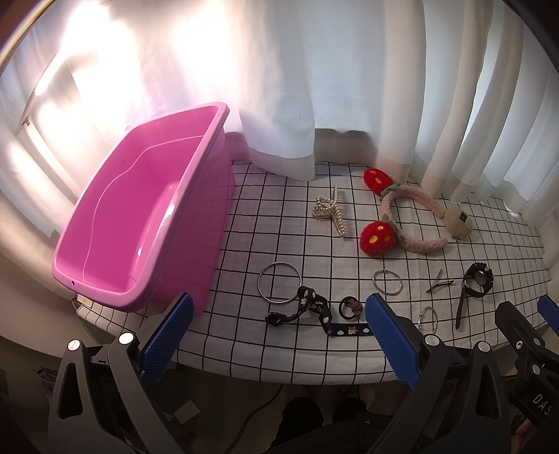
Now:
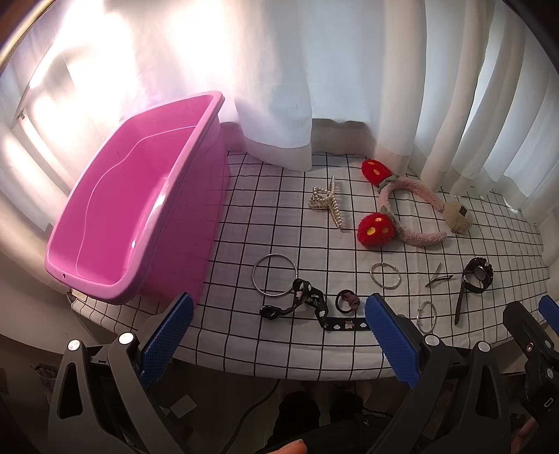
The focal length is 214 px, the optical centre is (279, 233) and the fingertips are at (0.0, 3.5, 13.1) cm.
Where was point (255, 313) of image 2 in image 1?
[261, 320]
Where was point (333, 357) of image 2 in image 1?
[336, 362]
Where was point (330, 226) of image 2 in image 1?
[333, 234]
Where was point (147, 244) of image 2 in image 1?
[158, 254]
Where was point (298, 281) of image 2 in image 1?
[303, 288]
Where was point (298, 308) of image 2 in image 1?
[303, 315]
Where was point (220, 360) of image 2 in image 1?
[227, 365]
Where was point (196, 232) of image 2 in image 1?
[203, 241]
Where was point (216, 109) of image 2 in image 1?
[221, 120]
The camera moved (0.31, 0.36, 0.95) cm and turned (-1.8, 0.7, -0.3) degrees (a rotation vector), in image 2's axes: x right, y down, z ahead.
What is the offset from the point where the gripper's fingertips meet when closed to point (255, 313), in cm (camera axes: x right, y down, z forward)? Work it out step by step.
In image 1: (261, 320)
Lens distortion: small
Corrected for the turn = (261, 320) rotated by (1.8, -0.7, 0.3) degrees = (258, 312)
Disparity in x = 258 - 255 = 3 px, too small to triangulate
Depth by eye ≈ 30.3 cm
Right of the camera ≈ -3.6 cm
Down from the camera ≈ 12.0 cm
Offset = (right, down, depth) - fingertips = (-3.6, 12.0, 30.3) - (0.0, 3.5, 13.1) = (-3.6, 8.5, 17.2) cm
Is that point where the fingertips would close? no
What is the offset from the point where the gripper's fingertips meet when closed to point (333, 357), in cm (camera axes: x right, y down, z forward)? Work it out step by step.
In image 1: (336, 362)
Lens distortion: too large to triangulate
Depth by eye ≈ 26.0 cm
Right of the camera ≈ 7.6 cm
Down from the camera ≈ 17.6 cm
Offset = (right, down, depth) - fingertips = (7.6, 17.6, 26.0) - (0.0, 3.5, 13.1) = (7.6, 14.1, 12.9) cm
Is that point where the fingertips would close? no
